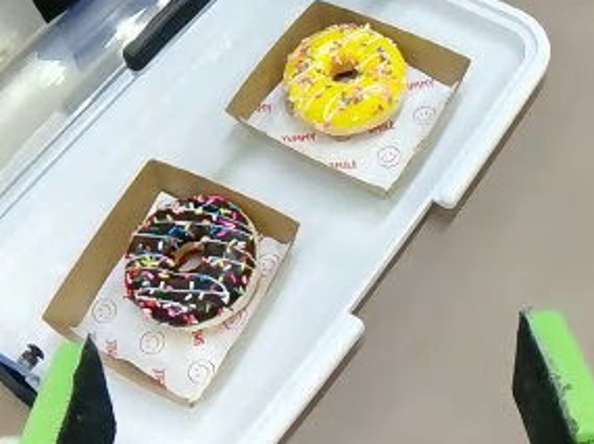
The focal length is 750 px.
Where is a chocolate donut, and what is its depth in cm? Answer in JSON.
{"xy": [192, 249], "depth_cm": 49.9}
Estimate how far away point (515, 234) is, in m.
0.505
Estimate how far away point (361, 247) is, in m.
0.509
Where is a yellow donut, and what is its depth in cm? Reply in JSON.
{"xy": [347, 76], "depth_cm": 57.6}
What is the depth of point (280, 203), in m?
0.540
